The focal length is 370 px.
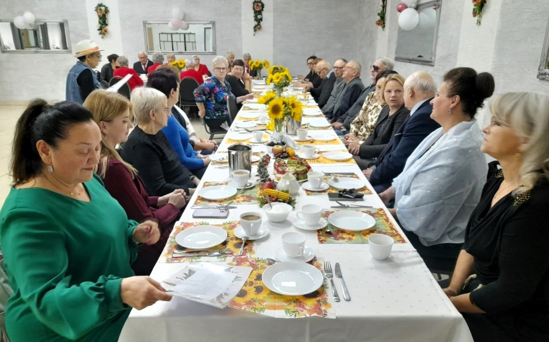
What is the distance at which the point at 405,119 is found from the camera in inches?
119

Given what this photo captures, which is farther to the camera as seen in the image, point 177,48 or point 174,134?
point 177,48

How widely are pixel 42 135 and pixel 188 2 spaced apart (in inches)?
379

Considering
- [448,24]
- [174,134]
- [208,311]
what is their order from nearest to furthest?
1. [208,311]
2. [174,134]
3. [448,24]

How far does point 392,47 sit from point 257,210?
6329mm

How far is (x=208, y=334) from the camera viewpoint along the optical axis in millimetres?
1090

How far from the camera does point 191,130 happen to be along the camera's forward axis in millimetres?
3631

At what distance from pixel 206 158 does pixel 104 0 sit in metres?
8.72

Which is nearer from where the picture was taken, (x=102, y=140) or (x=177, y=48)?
(x=102, y=140)

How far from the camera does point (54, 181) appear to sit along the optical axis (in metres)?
1.16

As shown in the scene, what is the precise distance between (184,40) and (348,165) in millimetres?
8693

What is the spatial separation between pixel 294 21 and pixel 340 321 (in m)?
9.78

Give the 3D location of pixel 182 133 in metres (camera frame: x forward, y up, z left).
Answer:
(3.08, 0.32, 0.77)

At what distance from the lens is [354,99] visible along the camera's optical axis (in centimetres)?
507

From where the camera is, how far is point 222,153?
2777 millimetres

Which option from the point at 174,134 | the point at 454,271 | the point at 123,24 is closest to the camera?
the point at 454,271

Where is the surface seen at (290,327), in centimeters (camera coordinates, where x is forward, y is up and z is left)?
(107, -46, -5)

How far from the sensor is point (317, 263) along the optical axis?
132 centimetres

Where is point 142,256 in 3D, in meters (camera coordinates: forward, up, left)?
(1.87, -0.44, 0.67)

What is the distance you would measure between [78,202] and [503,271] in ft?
4.74

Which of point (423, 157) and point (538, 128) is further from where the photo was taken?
point (423, 157)

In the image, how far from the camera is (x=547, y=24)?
2.75m

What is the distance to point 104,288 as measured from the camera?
40.3 inches
